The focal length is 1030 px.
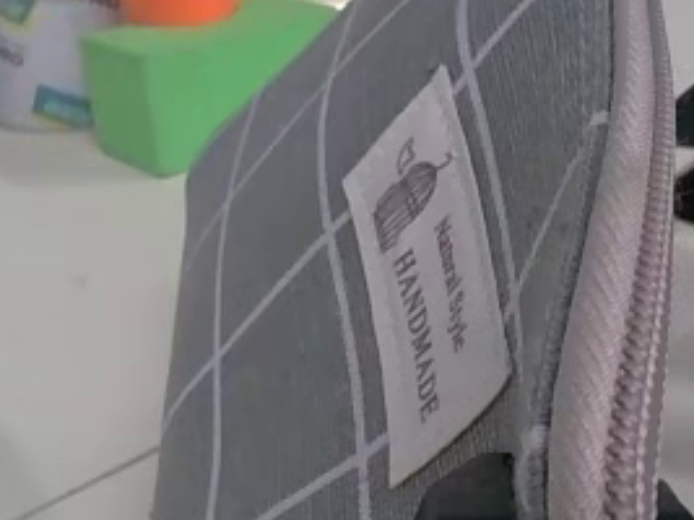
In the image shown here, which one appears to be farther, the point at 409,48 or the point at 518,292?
the point at 409,48

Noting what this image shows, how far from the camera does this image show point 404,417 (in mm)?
121

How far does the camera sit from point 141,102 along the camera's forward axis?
43.4 centimetres

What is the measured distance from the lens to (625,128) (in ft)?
0.320

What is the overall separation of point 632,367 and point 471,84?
0.076 metres

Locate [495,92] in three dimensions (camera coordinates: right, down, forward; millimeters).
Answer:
(19, -21, 136)

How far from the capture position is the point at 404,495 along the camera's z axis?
0.114 meters

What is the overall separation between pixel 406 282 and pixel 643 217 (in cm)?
5.3

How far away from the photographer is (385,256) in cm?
14.3

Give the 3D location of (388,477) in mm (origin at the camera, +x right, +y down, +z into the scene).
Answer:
(5, 26, 119)

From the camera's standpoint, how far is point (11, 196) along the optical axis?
0.429 metres

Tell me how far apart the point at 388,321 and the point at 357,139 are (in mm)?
45

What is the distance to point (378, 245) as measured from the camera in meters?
0.147

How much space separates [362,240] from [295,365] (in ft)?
0.069

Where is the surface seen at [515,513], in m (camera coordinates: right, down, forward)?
(0.012, 0.018, 0.073)

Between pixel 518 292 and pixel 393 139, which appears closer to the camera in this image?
pixel 518 292

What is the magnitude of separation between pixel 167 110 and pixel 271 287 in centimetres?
27.2

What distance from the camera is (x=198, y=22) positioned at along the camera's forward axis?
46.2cm

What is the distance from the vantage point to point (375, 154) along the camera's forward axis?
0.532 feet

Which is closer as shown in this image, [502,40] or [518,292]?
[518,292]
